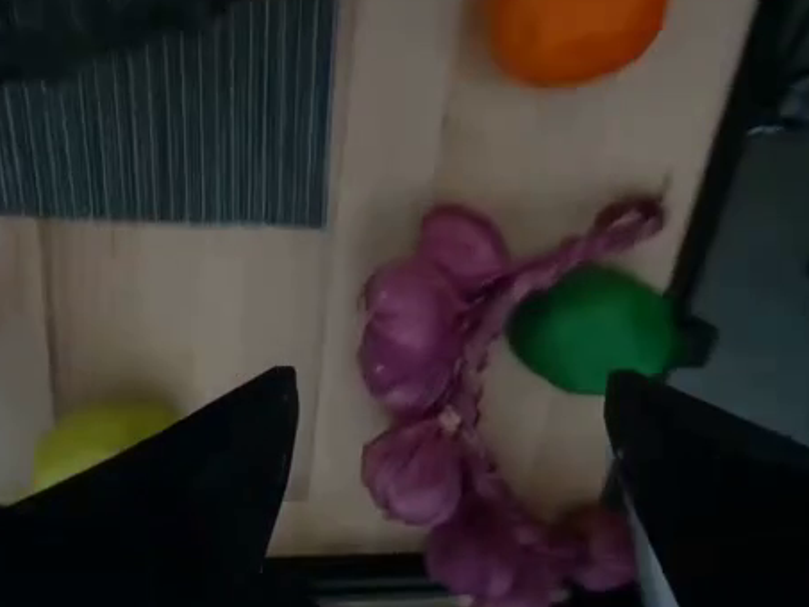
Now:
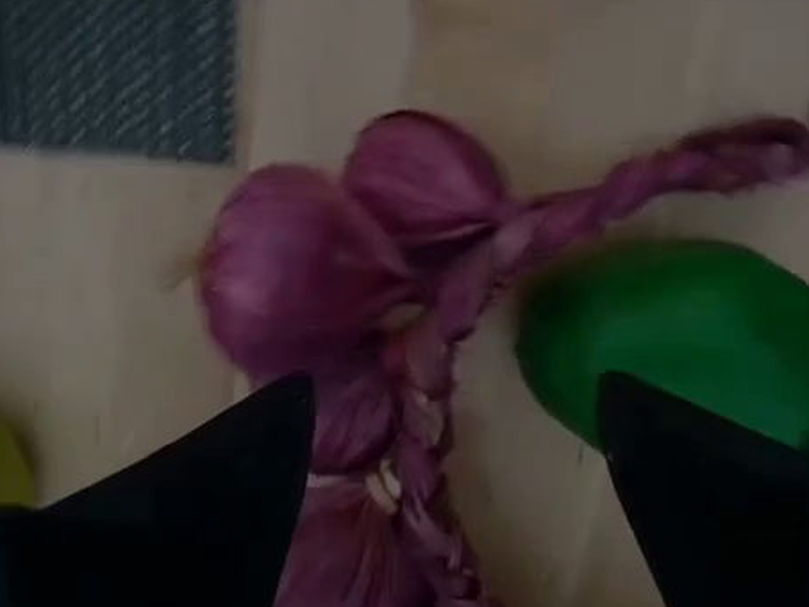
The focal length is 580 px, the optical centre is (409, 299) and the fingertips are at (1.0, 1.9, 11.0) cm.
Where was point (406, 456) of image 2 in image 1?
[463, 402]
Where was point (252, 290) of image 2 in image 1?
[413, 337]
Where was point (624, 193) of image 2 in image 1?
[572, 259]
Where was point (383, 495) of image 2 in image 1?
[450, 424]
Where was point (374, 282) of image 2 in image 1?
[456, 321]
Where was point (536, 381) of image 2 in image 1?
[522, 351]
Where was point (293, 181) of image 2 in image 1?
[418, 275]
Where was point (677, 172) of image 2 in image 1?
[598, 247]
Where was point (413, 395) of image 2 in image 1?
[468, 371]
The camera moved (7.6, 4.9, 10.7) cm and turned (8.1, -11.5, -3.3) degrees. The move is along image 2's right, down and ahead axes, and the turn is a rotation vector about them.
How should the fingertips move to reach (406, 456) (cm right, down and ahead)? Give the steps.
Match in image 1: (463, 402)
Lens distortion: small
Corrected for the turn = (463, 402) rotated by (-8.1, 11.5, 3.3) degrees = (580, 502)
Disparity in x = 580 - 406 = 174 px
Pixels from centre = 580 - 409 = 171 px
Depth = (focal length · move right - pixels from centre · move ahead) / disparity = (580 · 7.6 - 171 · 10.7) / 174 = (4408 - 1829.7) / 174 = 2578.3 / 174 = 14.8 cm
Right of the camera = (x - centre x) · depth / focal length = (406 - 409) · 14.8 / 580 = -0.1 cm
Down from the camera = (y - centre y) · depth / focal length = (456 - 299) · 14.8 / 580 = 4.0 cm
Offset = (right, down, depth) - fingertips = (-0.1, 4.0, 14.8) - (1.0, 1.9, 11.0) = (-1.1, 2.1, 3.8) cm
Would closing now pinch that exact spot? no
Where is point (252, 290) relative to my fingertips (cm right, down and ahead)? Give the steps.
Match in image 1: (413, 337)
Lens distortion: small
Corrected for the turn = (413, 337) rotated by (-8.1, 11.5, 3.3) degrees = (528, 426)
Disparity in x = 528 - 252 = 276 px
Pixels from centre = 528 - 409 = 119 px
Depth = (focal length · move right - pixels from centre · move ahead) / disparity = (580 · 7.6 - 119 · 10.7) / 276 = (4408 - 1273.3) / 276 = 3134.7 / 276 = 11.4 cm
Right of the camera = (x - centre x) · depth / focal length = (252 - 409) · 11.4 / 580 = -3.1 cm
Down from the camera = (y - centre y) · depth / focal length = (290 - 299) · 11.4 / 580 = -0.2 cm
Offset = (right, down, depth) - fingertips = (-3.1, -0.2, 11.4) - (1.0, 1.9, 11.0) = (-4.1, -2.1, 0.4) cm
Would closing now pinch that exact spot? no
